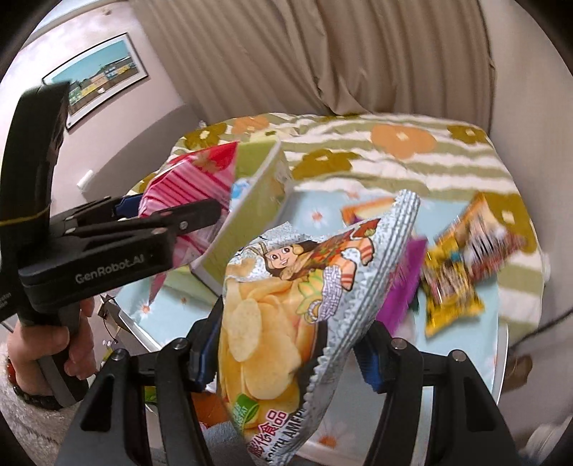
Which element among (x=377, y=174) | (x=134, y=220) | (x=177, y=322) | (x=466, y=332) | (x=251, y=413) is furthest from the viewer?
(x=377, y=174)

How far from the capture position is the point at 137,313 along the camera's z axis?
1.261ft

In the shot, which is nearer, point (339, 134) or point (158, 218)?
point (158, 218)

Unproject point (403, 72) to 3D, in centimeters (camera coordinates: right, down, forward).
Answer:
(65.6, -96.9, 82.0)

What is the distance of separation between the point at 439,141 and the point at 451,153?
8.0 cm

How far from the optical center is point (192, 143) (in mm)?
1213

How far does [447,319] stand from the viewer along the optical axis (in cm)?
19.0

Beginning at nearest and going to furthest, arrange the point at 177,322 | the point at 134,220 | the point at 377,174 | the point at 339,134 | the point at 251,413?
the point at 251,413, the point at 134,220, the point at 177,322, the point at 377,174, the point at 339,134

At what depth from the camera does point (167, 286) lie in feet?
1.356

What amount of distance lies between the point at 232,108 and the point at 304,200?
1.429 m

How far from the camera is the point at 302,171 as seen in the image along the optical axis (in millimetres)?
843

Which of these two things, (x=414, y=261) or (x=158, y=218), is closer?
(x=158, y=218)

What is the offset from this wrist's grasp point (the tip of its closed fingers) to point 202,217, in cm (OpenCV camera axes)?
(-5.6, -5.4, 0.5)

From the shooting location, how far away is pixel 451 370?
0.055 m

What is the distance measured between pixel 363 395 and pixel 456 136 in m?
1.087

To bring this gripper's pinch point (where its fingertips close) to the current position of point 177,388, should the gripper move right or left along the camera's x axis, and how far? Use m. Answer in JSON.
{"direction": "left", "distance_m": 0.037}

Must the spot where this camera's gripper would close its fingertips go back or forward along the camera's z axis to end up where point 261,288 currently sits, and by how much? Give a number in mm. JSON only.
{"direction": "back", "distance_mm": 50}

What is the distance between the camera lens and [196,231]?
136 mm

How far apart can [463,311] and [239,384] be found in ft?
0.818

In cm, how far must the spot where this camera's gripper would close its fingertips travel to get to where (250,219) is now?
22.7

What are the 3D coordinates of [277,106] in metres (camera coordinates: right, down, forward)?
(-0.066, -0.983, 1.353)

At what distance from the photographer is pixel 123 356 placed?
62mm

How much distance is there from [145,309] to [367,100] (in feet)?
4.652

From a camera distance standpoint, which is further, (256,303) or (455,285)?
(455,285)

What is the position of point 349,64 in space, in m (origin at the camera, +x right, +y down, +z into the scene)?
(0.352, -1.015, 0.895)

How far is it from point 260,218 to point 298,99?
1294mm

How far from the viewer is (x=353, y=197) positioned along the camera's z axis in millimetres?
426
